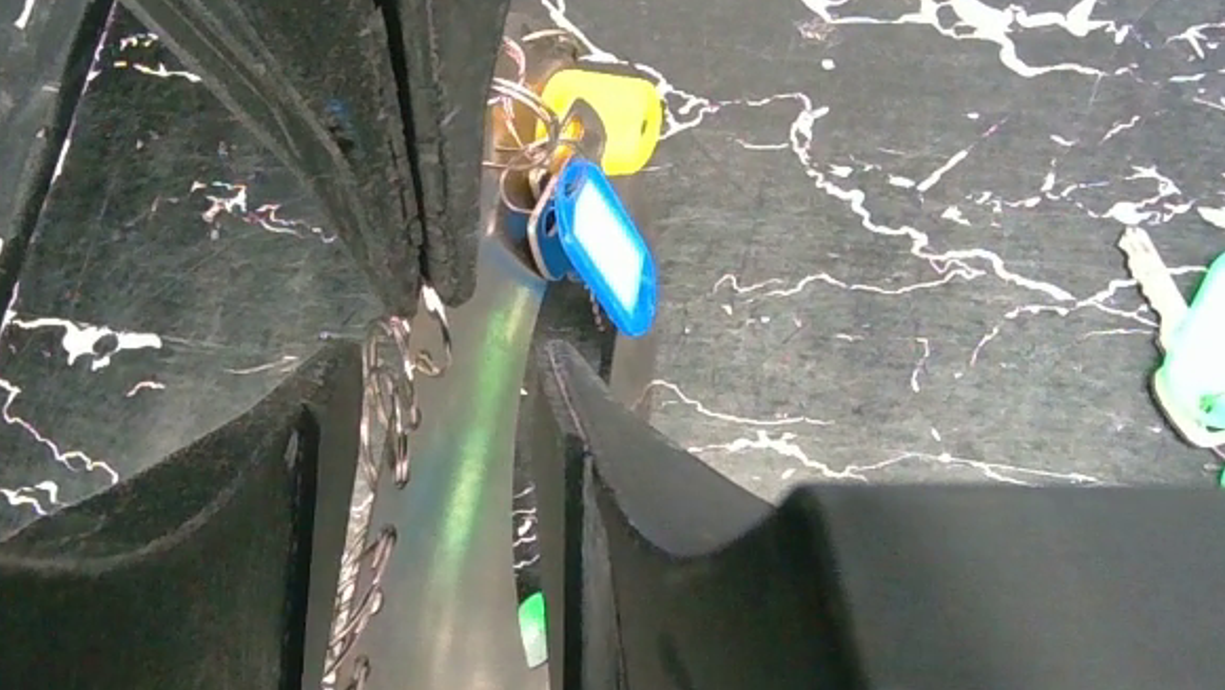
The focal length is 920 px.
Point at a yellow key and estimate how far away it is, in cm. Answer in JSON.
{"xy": [620, 96], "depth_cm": 22.8}
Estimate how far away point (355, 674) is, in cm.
20.1
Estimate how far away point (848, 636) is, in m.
0.03
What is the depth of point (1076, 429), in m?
0.21
